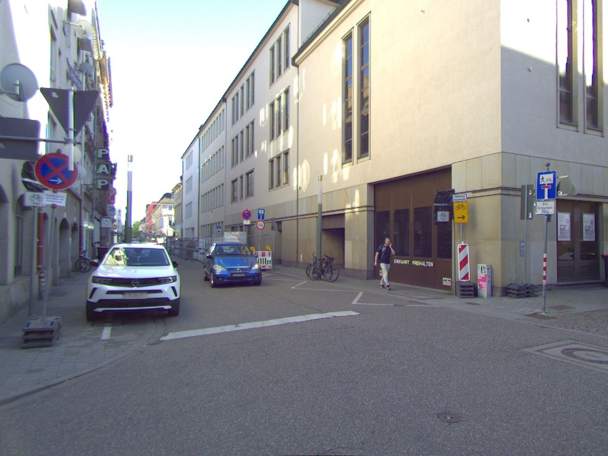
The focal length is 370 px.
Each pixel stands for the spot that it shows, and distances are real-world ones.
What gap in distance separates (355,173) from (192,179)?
46.5m

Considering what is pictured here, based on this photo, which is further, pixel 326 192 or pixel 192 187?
pixel 192 187

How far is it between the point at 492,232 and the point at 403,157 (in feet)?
15.5

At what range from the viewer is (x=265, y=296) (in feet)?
34.5

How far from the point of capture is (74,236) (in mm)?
19549

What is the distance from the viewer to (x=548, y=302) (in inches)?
355

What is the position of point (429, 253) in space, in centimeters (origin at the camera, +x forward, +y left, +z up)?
(1332, -458, -90)

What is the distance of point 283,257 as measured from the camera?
24977 mm

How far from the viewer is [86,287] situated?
7.50 m

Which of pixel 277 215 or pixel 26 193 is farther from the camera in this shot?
pixel 277 215

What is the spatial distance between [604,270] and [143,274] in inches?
544

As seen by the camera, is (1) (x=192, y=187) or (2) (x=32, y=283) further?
(1) (x=192, y=187)

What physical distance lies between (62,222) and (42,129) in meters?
5.87

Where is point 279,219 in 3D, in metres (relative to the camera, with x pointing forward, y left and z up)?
(25.48, 1.59, 0.53)

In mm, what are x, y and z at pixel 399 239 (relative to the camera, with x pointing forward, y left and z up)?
(17910, -4641, -532)

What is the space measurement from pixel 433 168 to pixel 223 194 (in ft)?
98.0

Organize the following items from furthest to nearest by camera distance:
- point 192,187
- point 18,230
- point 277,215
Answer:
point 192,187 → point 277,215 → point 18,230

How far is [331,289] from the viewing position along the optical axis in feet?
38.8

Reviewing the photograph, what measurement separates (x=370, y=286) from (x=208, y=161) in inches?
1540

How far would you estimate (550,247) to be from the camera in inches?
442

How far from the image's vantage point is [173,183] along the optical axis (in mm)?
76700

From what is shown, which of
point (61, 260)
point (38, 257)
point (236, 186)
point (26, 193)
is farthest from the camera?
point (236, 186)

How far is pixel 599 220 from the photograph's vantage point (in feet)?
40.0
